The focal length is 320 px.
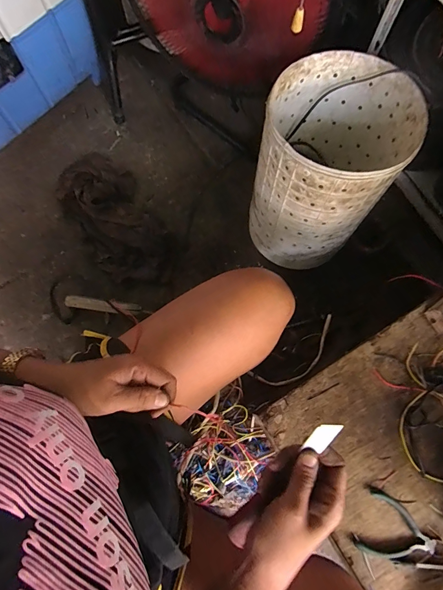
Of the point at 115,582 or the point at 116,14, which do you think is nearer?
the point at 115,582

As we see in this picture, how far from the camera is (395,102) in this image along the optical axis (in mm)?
595

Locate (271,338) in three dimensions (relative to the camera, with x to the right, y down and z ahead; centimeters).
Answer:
(7.5, 6.6, 48.7)

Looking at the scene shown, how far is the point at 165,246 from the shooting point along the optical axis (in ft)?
2.744

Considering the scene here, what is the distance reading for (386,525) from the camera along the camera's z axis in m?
0.422

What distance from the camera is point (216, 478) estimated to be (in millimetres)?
709

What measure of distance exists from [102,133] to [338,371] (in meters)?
0.940

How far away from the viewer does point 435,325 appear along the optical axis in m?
0.487

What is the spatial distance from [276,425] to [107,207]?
694 mm

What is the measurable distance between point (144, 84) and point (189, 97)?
142mm

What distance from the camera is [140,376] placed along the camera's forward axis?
0.314 meters

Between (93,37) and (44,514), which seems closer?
(44,514)

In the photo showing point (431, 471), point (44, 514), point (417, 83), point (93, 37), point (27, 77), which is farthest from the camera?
point (93, 37)

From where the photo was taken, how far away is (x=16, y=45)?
77.7 cm

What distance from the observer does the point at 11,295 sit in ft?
2.749

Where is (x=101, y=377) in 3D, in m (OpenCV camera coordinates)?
(-0.112, 0.078, 0.301)

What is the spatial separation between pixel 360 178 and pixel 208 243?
43.9 centimetres

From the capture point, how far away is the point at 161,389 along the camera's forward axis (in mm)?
319

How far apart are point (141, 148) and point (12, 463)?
934mm

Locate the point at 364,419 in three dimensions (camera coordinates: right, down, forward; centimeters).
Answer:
(20.4, 18.0, 45.9)

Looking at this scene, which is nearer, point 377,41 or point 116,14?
point 377,41

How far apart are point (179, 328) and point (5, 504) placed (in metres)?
0.304

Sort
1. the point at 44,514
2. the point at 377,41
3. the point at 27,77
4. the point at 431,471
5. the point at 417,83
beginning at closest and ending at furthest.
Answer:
the point at 44,514 < the point at 431,471 < the point at 417,83 < the point at 377,41 < the point at 27,77
